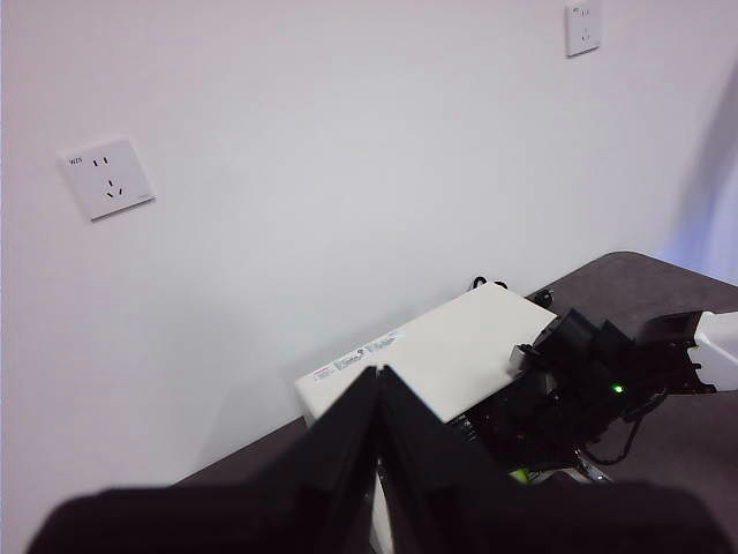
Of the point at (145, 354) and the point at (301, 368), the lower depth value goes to the point at (145, 354).
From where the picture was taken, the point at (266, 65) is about 74.0 cm away.
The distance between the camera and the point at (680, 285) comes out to 108.2 cm.
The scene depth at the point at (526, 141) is 101.8 cm.
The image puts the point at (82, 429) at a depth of 80.1 cm.
